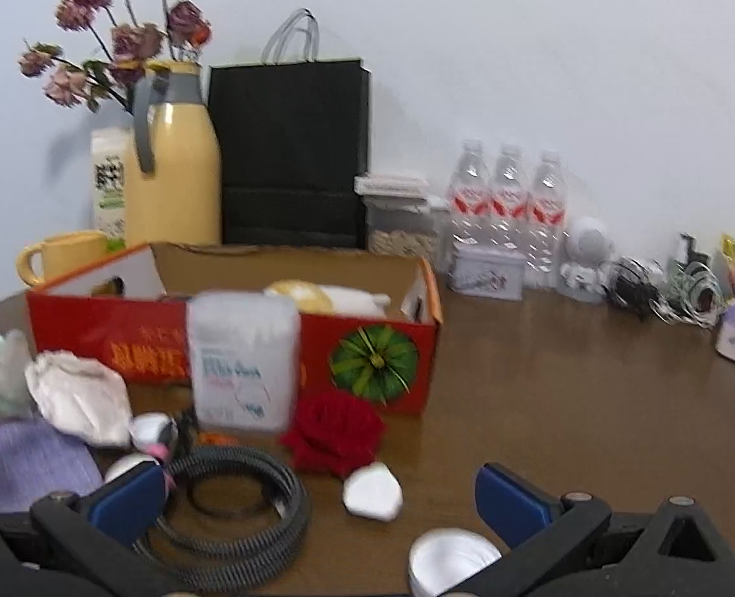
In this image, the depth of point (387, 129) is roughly 75.3 cm.
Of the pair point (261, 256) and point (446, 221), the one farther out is point (446, 221).
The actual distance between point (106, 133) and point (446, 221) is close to 56.0 cm.
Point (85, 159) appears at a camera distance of 83.0 cm.
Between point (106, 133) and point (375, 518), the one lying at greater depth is point (106, 133).
